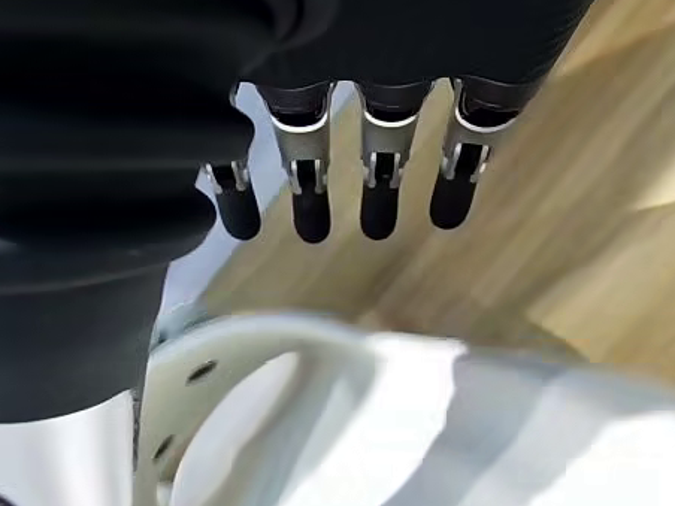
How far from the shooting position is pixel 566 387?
159mm

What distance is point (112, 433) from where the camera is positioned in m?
0.078

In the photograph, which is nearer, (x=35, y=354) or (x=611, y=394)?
(x=35, y=354)

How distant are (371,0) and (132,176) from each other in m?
0.039

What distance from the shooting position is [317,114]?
0.133 metres

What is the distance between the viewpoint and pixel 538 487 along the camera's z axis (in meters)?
0.142

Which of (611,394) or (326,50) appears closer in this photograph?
(326,50)

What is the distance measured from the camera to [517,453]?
0.499ft

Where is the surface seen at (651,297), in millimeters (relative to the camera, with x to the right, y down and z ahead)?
(150, 21, 220)

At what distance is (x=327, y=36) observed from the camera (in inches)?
2.87

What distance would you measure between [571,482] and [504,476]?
0.068 feet

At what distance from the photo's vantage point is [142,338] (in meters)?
0.075

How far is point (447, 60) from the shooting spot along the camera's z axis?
82mm

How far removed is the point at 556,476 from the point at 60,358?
144 mm

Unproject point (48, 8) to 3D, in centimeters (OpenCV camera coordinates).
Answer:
(-2.6, -2.2, 4.6)

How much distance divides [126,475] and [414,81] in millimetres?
90
